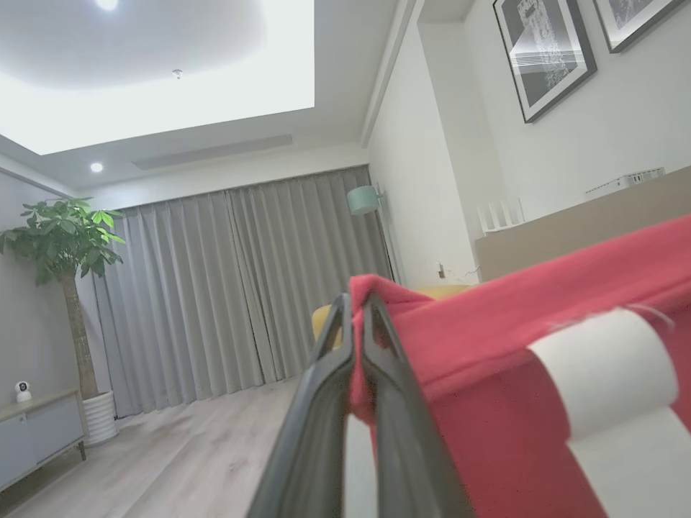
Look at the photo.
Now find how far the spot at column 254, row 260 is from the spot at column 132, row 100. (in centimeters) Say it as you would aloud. one hundred seventy-two centimetres
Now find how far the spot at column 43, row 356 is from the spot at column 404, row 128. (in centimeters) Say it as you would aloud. three hundred twenty-two centimetres
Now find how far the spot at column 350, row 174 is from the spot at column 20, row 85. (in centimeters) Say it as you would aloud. two hundred seventy centimetres
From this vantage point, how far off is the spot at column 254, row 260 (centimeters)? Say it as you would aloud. three hundred sixty-nine centimetres
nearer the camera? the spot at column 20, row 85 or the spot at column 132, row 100 the spot at column 20, row 85
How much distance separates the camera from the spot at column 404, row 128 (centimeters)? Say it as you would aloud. two hundred fifty-four centimetres
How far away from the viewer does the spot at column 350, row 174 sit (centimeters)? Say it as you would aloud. three hundred eighty-eight centimetres
